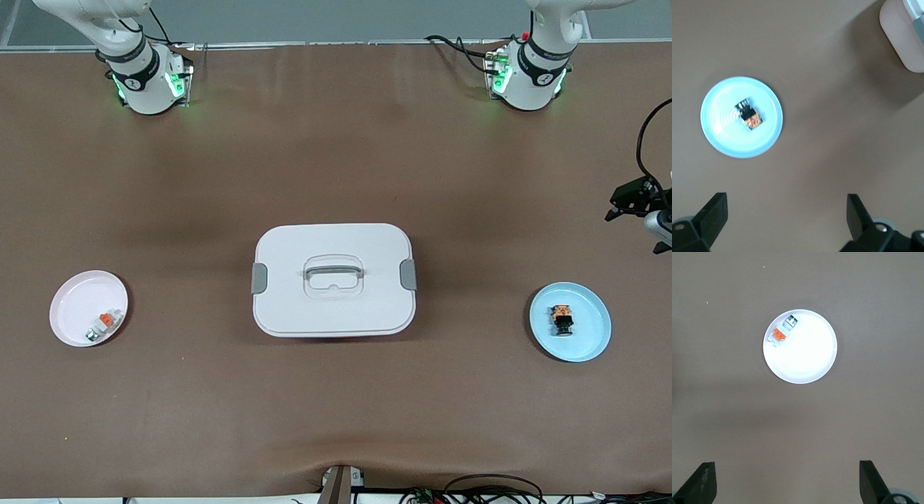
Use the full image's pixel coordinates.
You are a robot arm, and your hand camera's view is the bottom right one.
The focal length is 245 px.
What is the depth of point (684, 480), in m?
0.666
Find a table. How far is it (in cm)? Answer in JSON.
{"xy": [788, 472], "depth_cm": 66.8}
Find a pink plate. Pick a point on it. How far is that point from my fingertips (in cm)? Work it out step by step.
Where the fingertips would meet: pixel (787, 465), depth ~ 16.4 cm
Pink plate: pixel (812, 357), depth ~ 62.7 cm
Forward = object depth - fingertip depth = 62.7 - 16.4 = 46.3 cm
Right of the fingertips ~ 3.2 cm
Down from the fingertips ~ -11.0 cm
Total distance = sqrt(forward**2 + right**2 + down**2) = sqrt(46.3**2 + 3.2**2 + (-11.0)**2) = 47.7 cm
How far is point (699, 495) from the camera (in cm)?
12.6
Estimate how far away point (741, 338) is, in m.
0.621
